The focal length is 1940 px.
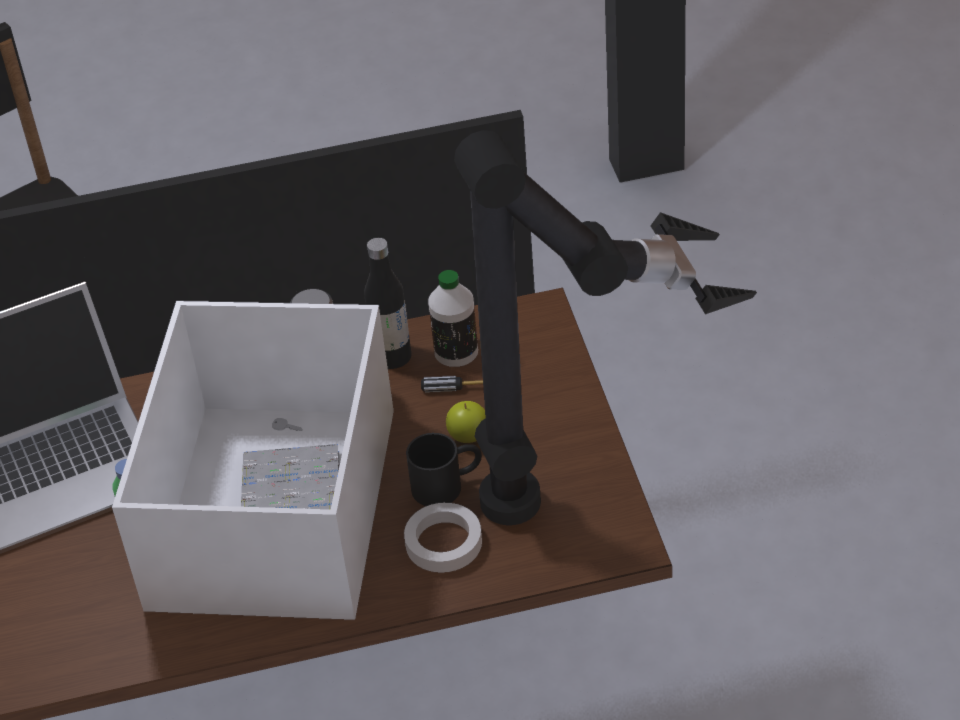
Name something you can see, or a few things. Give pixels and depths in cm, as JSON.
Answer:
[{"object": "bottle", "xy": [388, 304], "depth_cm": 293.5}, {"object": "screwdriver", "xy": [445, 384], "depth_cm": 297.1}]

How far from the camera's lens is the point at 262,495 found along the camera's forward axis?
2831 mm

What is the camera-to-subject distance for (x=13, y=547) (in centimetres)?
281.1

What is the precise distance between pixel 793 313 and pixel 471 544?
6.008 feet

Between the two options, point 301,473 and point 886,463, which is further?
point 886,463

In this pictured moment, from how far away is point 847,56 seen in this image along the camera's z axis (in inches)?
198.87

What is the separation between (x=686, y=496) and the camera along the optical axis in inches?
157.84

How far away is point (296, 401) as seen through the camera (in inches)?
116.45

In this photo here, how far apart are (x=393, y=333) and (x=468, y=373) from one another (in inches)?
5.28

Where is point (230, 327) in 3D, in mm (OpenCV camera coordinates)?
(-367, -48, 2860)

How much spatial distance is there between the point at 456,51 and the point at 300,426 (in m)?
2.429

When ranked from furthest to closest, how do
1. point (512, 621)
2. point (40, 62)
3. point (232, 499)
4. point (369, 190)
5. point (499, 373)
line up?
1. point (40, 62)
2. point (512, 621)
3. point (369, 190)
4. point (232, 499)
5. point (499, 373)

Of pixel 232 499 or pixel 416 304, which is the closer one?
pixel 232 499

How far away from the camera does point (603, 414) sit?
2928mm

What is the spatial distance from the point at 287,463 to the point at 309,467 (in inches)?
1.37

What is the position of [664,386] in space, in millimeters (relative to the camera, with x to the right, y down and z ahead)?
(402, 58, 4240)

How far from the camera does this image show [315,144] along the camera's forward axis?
4.938 metres

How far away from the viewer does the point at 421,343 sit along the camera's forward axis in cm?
306.5
